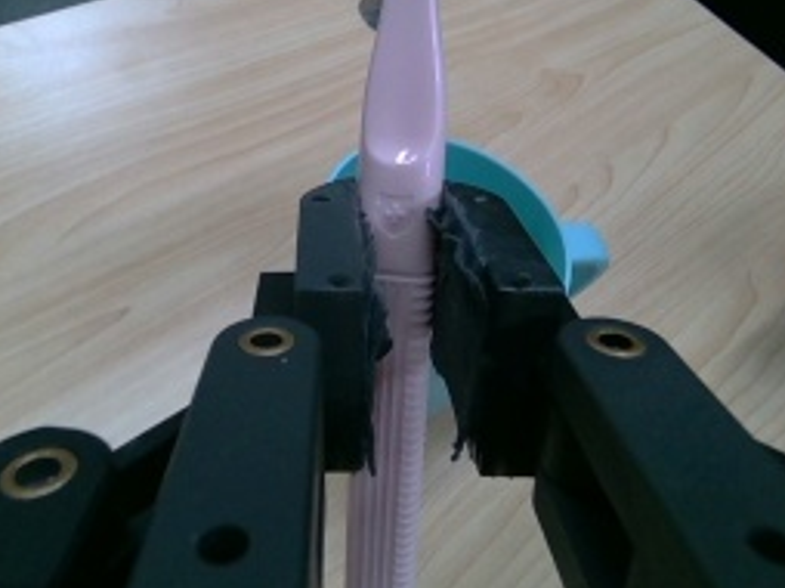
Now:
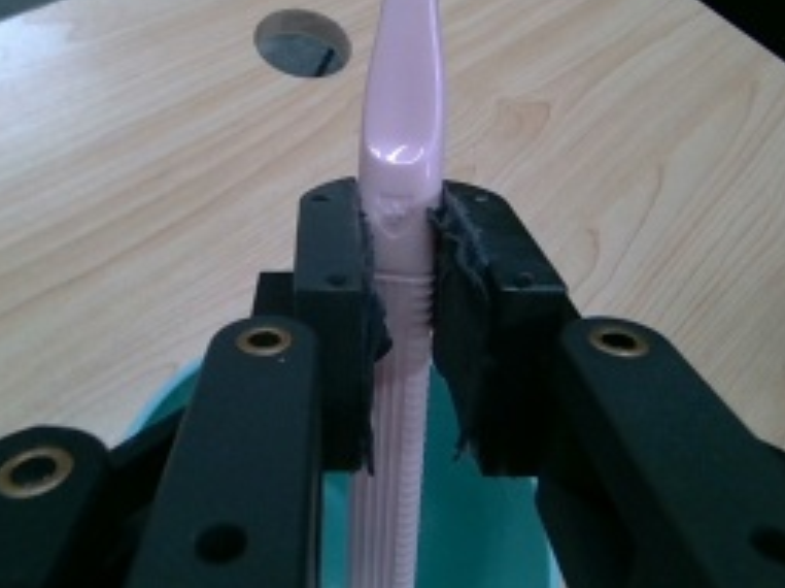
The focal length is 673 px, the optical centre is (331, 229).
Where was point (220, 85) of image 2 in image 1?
[334, 37]
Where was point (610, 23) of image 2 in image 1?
[634, 22]
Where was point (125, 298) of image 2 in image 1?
[271, 168]
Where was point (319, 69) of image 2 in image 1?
hidden
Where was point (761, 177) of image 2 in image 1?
[747, 145]
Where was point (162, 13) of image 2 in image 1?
out of view
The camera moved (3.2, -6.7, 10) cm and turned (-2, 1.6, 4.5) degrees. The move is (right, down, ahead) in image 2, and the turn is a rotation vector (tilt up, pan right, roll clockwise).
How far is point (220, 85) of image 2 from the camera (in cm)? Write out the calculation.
In image 1: (334, 37)
Lens distortion: small
Without the rotation = (334, 37) rotated by (2, -1.6, -4.5) degrees = (299, 12)
Parallax in x = 299 - 220 = 79 px
Pixels from centre = 299 - 331 = -32 px
Depth = (focal length * move right - pixels from centre * move ahead) / parallax = (673 * 3.2 - (-32) * 10) / 79 = (2153.6 - (-320)) / 79 = 2473.6 / 79 = 31.3 cm
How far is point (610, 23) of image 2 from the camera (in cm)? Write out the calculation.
In image 1: (634, 22)
Lens distortion: small
Without the rotation = (634, 22) rotated by (2, -1.6, -4.5) degrees = (597, -24)
Parallax in y = -24 - 23 = -47 px
Pixels from centre = -24 - 229 = -253 px
Depth = (focal length * move down - pixels from centre * move ahead) / parallax = (673 * (-6.7) - (-253) * 10) / (-47) = (-4509.1 - (-2530)) / (-47) = -1979.1 / (-47) = 42.1 cm
